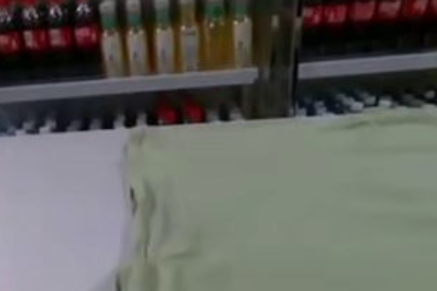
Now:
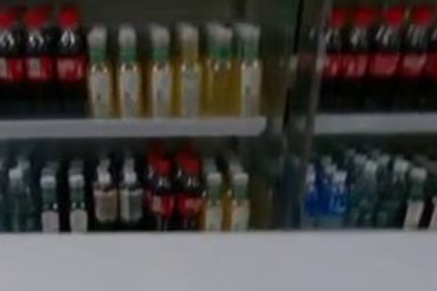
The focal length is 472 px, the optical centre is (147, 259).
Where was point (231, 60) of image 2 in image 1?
[224, 18]
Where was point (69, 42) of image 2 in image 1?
[84, 12]
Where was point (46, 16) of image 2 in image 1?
out of view
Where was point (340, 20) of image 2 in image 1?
out of view
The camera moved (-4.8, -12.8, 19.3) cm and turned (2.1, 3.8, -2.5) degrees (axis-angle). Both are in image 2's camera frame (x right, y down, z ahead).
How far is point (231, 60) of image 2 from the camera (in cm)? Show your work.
Same point in image 1: (224, 18)
Lens distortion: small
Corrected for the turn = (224, 18) rotated by (-2.1, -3.8, 2.5) degrees = (201, 44)
Parallax in x = 201 - 231 = -30 px
Pixels from centre = 201 - 147 = 54 px
Depth = (focal length * move right - pixels from centre * move ahead) / parallax = (472 * (-4.8) - 54 * 19.3) / (-30) = (-2265.6 - 1042.2) / (-30) = -3307.8 / (-30) = 110.3 cm
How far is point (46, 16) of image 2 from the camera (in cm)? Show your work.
Same point in image 1: out of view, so can't triangulate
Depth by eye ≈ 105.9 cm
